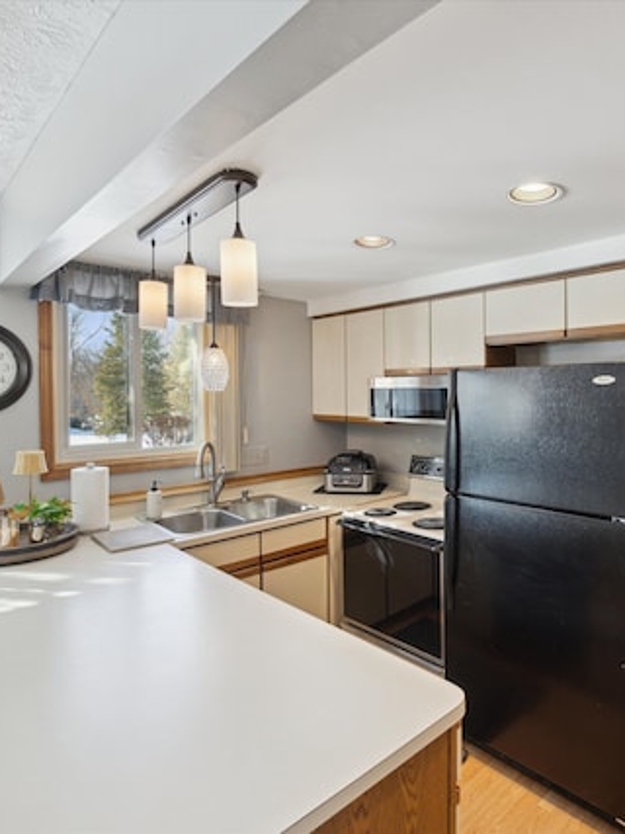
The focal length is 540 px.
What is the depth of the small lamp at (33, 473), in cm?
226.4
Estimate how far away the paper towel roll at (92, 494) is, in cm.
242.2
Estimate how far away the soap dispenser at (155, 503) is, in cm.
283.2
